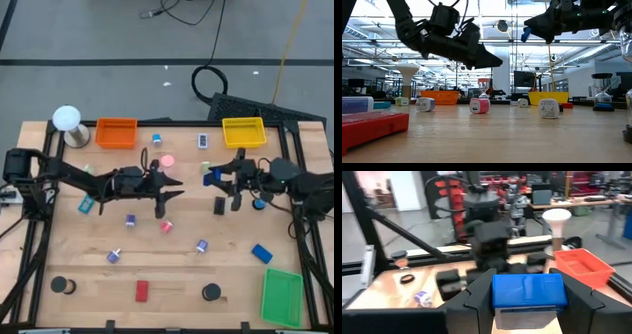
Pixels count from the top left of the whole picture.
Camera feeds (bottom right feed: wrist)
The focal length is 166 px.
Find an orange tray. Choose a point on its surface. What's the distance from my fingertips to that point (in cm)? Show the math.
Where the fingertips would meet: pixel (522, 274), depth ≈ 10.9 cm
Orange tray: pixel (582, 266), depth ≈ 56.0 cm
Forward = object depth - fingertip depth = 56.0 - 10.9 = 45.1 cm
Right of the fingertips ≈ 25.0 cm
Down from the fingertips ≈ 5.1 cm
Straight-line distance = sqrt(forward^2 + right^2 + down^2) = sqrt(45.1^2 + 25.0^2 + 5.1^2) = 51.8 cm
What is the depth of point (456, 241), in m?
2.684
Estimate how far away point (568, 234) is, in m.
3.311
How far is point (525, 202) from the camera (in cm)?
216.1
